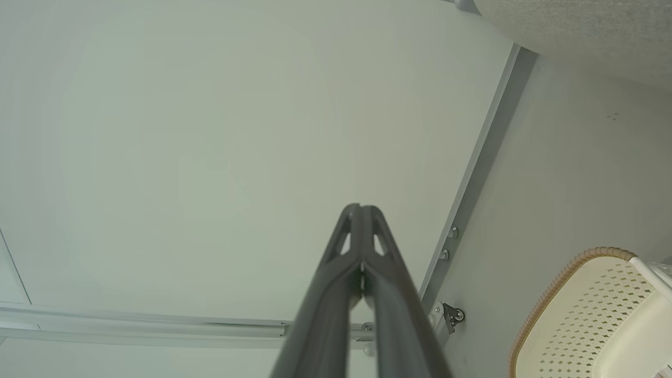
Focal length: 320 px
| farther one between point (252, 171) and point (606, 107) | point (252, 171) |
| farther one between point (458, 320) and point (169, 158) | point (458, 320) |
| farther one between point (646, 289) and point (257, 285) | point (257, 285) |
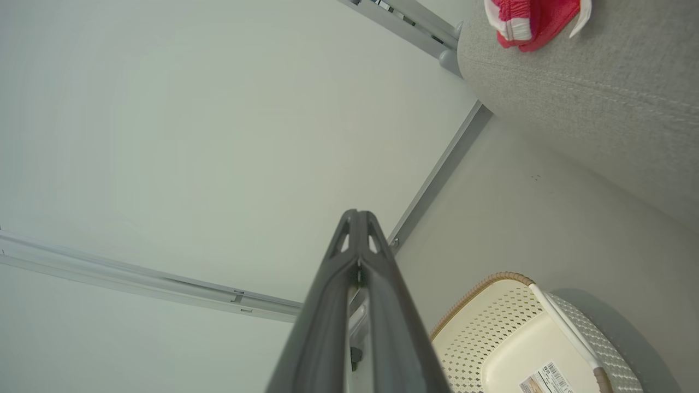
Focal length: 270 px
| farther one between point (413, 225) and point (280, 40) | point (413, 225) |
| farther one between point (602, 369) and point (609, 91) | point (602, 369) |
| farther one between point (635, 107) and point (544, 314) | point (544, 314) |
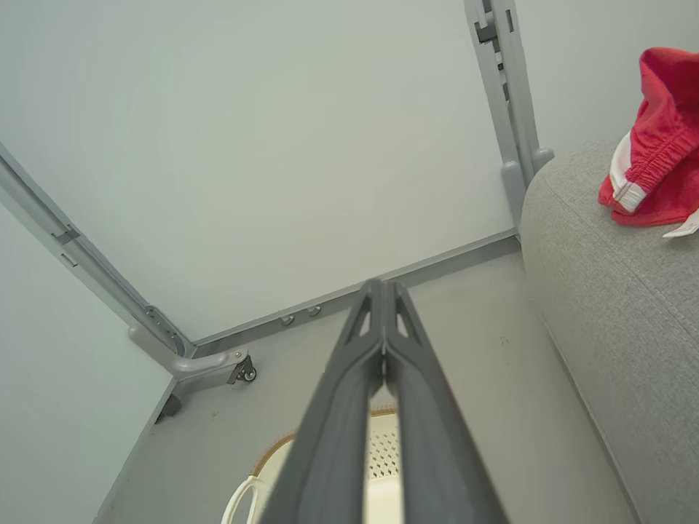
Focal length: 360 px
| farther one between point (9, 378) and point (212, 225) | point (212, 225) |
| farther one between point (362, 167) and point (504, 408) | point (362, 167) |
